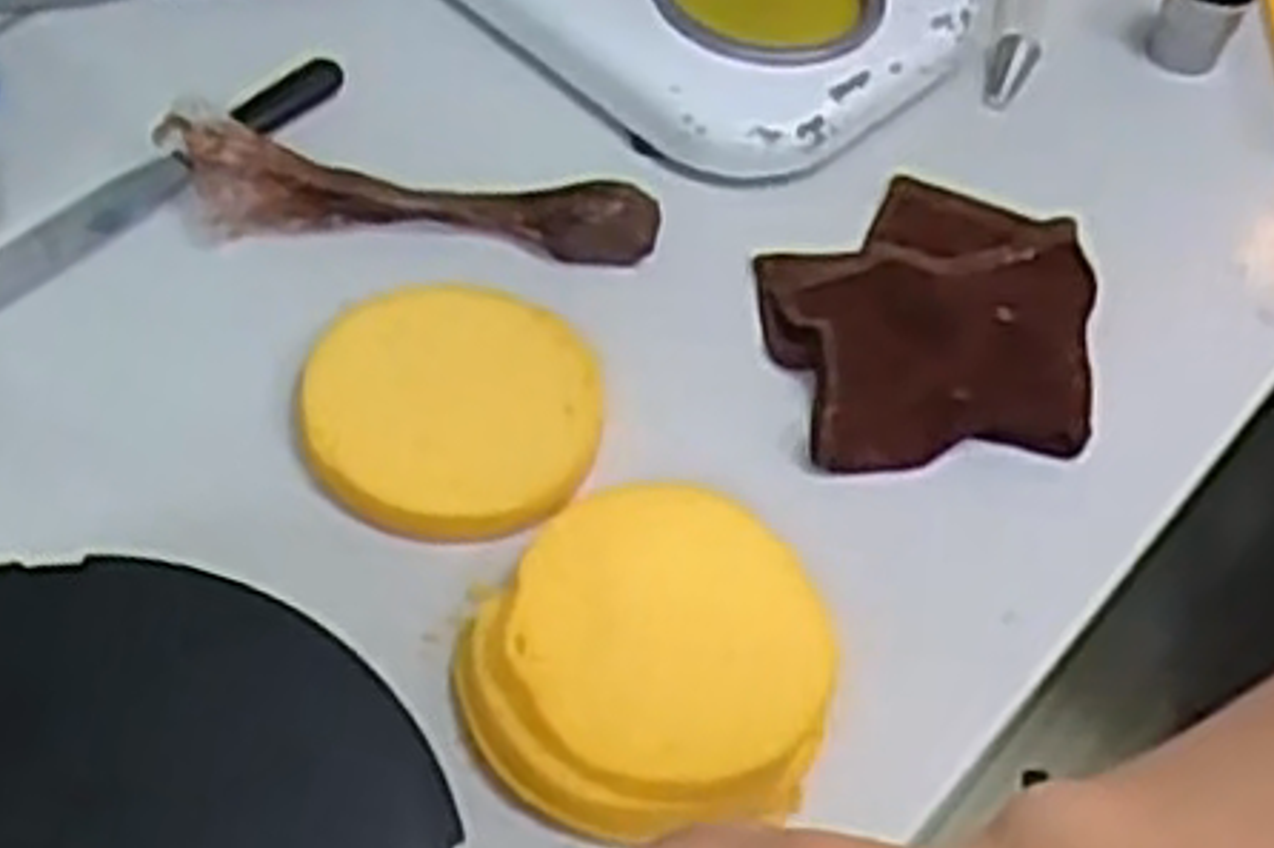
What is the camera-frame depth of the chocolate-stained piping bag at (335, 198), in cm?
91.1
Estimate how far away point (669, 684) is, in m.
0.734
